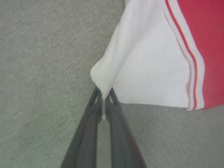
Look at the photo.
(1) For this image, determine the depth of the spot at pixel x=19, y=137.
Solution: about 11.7 cm
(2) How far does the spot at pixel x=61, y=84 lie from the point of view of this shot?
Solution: about 12.2 cm
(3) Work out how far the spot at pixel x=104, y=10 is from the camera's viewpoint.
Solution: about 12.9 cm
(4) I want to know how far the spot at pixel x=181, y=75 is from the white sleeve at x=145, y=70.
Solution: about 4.1 cm
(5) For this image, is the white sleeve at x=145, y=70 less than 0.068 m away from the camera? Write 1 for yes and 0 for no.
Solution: 0
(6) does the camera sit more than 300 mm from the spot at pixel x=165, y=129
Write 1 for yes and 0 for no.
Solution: 0
